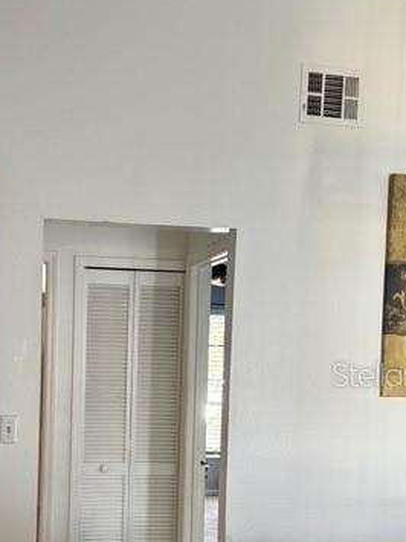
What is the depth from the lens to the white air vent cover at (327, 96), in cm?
270.5
